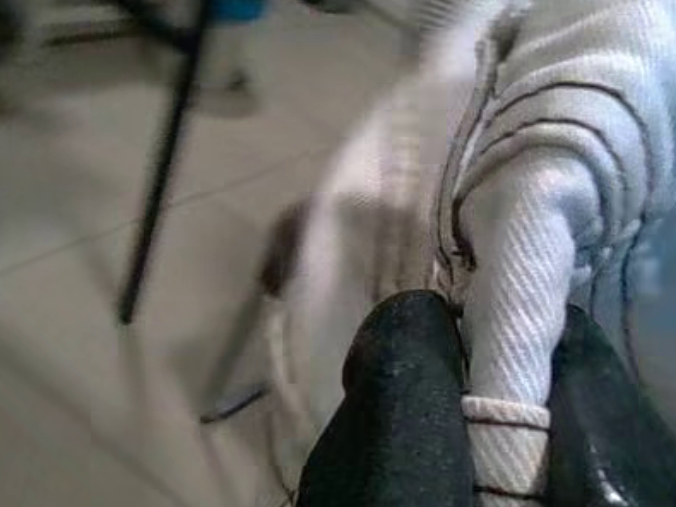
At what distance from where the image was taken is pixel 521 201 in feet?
0.248

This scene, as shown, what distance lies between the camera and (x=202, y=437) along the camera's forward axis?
1003mm

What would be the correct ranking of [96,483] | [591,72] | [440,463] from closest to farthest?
[440,463] → [591,72] → [96,483]

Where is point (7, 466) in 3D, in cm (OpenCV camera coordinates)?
(-40.4, 26.4, 89.8)

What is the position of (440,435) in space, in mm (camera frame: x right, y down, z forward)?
(9, 17, 61)

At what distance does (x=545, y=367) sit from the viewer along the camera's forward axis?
6.9cm

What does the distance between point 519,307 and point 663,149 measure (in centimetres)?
3.5

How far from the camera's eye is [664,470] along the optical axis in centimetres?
5.7

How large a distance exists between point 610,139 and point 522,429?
0.122 feet

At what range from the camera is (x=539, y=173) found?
0.077 metres

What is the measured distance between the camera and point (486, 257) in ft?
0.248

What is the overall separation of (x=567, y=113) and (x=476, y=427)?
3.9 centimetres

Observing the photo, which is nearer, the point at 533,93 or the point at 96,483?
the point at 533,93

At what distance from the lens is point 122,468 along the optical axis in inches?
36.80

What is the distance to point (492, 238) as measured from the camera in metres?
0.076

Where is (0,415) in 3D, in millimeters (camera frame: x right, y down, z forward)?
(-426, 208, 932)

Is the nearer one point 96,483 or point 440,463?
point 440,463

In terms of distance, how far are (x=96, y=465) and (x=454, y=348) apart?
0.952 metres

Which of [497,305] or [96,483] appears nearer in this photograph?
[497,305]

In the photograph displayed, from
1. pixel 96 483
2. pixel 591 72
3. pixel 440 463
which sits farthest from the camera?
pixel 96 483

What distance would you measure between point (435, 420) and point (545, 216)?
26 mm

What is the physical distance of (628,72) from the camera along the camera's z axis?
8.6 cm
